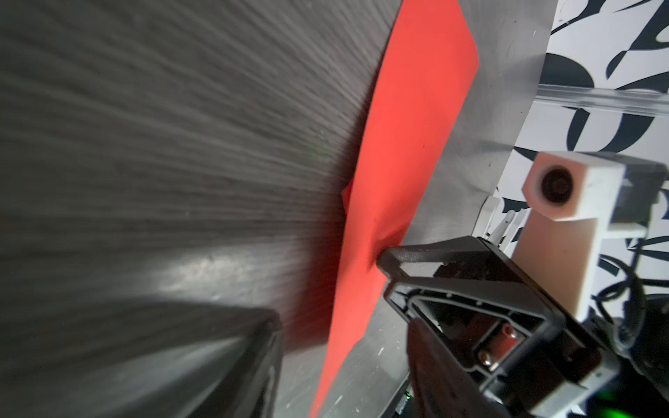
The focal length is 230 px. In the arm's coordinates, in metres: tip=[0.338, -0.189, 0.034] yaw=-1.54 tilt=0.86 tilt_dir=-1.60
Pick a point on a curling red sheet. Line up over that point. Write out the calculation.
Curling red sheet: pixel (430, 60)
Spot straight below the gripper: (301, 302)
Error right in the picture ≈ 0.086 m
Error up in the picture ≈ 0.090 m
Picture right, in the arm's axes = (cos(yaw), sin(yaw)) = (cos(-1.54), sin(-1.54)) = (0.031, -1.000)
Picture up, in the arm's axes = (-sin(yaw), cos(yaw)) = (1.000, 0.031)
Move = error right × picture right + error up × picture up = 0.086 × (0.031, -1.000) + 0.090 × (1.000, 0.031) = (0.093, -0.083) m
Goal = tip + move = (0.338, -0.189) + (0.093, -0.083) = (0.431, -0.272) m
Length of the move = √(0.093² + (-0.083)²) = 0.125 m
Lined up to begin with (within 0.02 m)? 0.125 ≥ 0.02, so no
